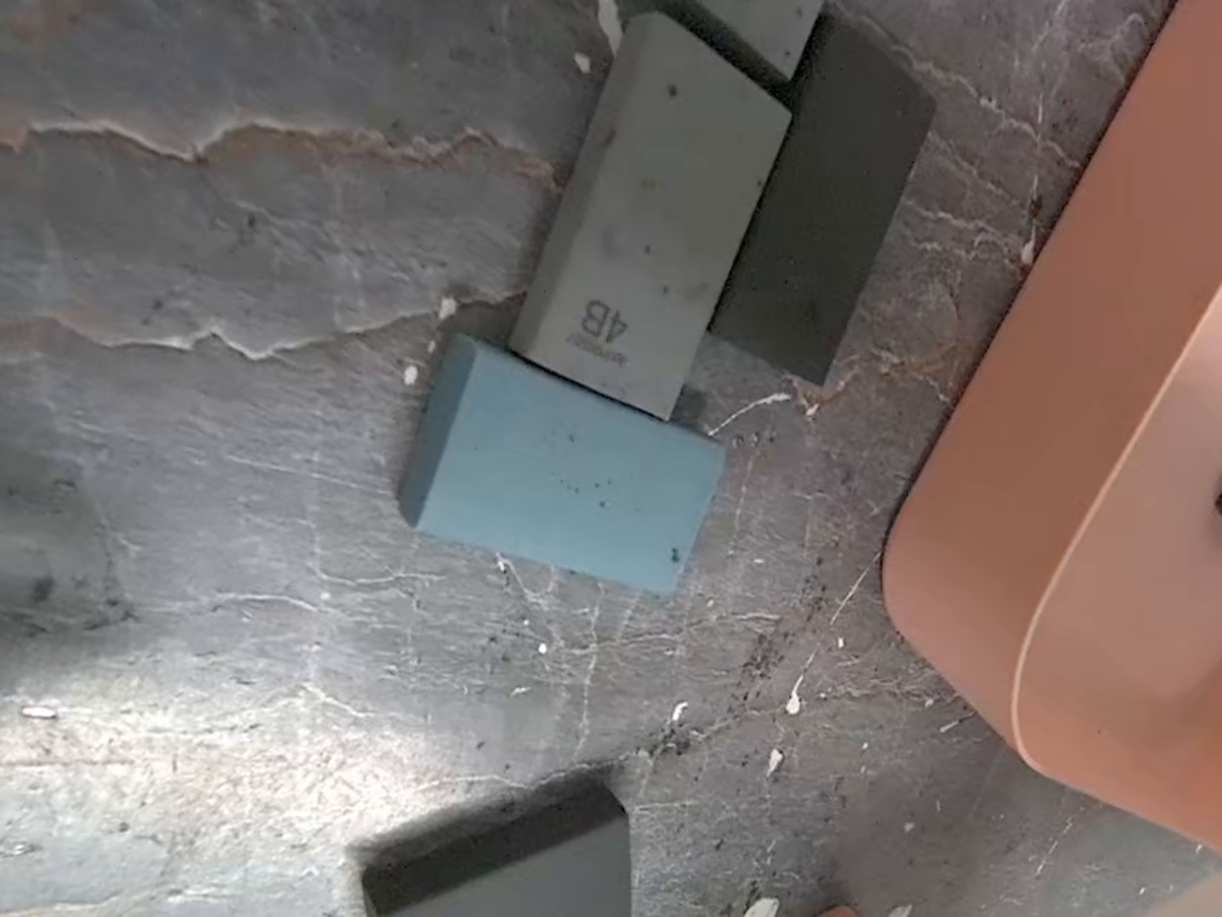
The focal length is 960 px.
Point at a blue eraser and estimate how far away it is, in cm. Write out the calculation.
Location: (548, 473)
Edges: (533, 559), (590, 391)
Apparent size = sqrt((590 - 533)^2 + (559 - 391)^2) = 177 px
Actual size: about 2.4 cm
Depth = focal length * actual size / apparent size = 960 * 2.4 / 177 = 13.0 cm
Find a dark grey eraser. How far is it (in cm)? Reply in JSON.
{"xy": [862, 110], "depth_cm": 14.1}
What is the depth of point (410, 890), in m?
0.152
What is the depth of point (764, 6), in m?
0.126
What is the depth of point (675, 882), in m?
0.194
